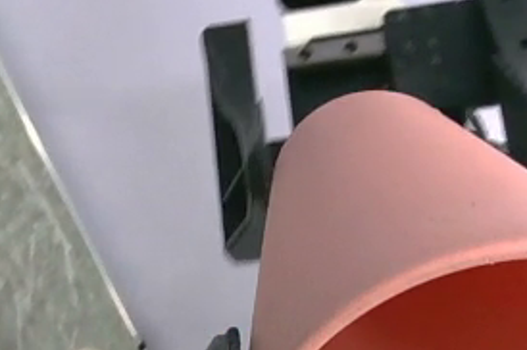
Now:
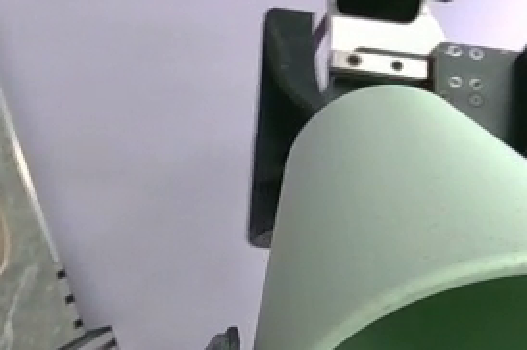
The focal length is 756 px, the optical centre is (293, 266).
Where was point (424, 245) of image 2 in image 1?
moved
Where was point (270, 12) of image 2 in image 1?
moved
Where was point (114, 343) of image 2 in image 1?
out of view
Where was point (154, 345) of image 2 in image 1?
out of view
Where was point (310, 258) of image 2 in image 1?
moved
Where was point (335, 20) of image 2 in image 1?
moved
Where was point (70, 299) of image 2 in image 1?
out of view
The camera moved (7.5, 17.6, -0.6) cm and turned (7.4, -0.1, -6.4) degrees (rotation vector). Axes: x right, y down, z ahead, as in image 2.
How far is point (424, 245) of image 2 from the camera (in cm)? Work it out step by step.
Same point in image 1: it moved, so can't triangulate
Depth ≈ 10.9 cm
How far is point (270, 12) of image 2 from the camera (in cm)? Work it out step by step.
Same point in image 1: it moved, so can't triangulate
Depth ≈ 31.2 cm
